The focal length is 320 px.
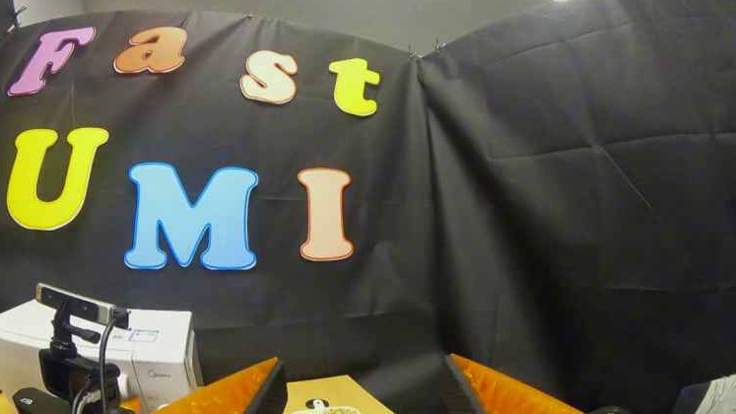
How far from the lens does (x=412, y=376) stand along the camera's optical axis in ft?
2.767

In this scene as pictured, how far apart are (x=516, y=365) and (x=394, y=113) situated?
3.332ft

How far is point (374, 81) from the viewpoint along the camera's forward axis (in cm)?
111.3

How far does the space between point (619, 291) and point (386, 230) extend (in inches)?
27.64

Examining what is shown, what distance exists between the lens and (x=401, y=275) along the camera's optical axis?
953 mm

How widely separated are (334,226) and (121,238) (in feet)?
1.950

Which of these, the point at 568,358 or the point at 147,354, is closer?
the point at 147,354

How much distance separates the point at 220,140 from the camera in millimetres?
788

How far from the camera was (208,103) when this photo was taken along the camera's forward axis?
2.575 feet

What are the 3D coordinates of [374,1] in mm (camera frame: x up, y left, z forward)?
(1454, -50, 1569)

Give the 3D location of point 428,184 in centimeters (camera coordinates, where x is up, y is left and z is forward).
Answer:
(8.7, -20.3, 105.1)

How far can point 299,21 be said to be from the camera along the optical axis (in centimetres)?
105.7

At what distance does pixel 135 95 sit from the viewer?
667mm

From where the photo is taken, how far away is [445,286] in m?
0.918

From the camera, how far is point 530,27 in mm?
821

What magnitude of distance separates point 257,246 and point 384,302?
0.419m

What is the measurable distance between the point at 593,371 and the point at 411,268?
25.88 inches

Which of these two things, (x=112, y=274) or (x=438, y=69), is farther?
(x=438, y=69)

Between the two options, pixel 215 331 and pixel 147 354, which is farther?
pixel 215 331

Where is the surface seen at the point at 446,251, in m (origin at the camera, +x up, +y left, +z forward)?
(-0.154, -0.243, 0.936)

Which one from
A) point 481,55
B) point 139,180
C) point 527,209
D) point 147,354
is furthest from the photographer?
point 481,55

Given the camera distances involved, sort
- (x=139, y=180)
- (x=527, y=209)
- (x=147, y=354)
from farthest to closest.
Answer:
(x=527, y=209) → (x=139, y=180) → (x=147, y=354)

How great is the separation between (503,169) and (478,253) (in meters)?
0.289
